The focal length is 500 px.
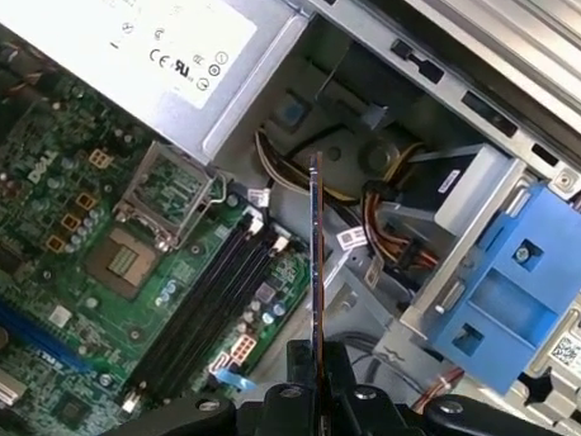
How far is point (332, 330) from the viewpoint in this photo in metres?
0.380

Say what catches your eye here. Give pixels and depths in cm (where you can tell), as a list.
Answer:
- ram [316,274]
- blue drive bracket [510,292]: 21.6 cm

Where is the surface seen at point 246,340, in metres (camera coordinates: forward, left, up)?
(0.353, 0.031, -0.086)

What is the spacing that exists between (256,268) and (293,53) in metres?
0.167

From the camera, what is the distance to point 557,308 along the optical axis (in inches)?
8.34

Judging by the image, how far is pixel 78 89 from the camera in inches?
13.39

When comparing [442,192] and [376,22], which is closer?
[376,22]

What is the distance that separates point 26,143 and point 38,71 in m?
0.062

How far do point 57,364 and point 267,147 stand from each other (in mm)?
215

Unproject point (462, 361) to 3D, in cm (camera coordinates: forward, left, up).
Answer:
(21.1, -7.2, -6.0)

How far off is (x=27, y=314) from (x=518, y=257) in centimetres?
31.9

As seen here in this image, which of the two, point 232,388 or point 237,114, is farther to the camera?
point 232,388

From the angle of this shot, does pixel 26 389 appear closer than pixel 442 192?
No

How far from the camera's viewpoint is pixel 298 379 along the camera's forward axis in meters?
0.135

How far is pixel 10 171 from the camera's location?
34.4 centimetres

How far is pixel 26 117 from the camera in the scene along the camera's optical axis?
34.1 centimetres

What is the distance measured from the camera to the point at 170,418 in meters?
0.102

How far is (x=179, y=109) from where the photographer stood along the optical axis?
8.22 inches
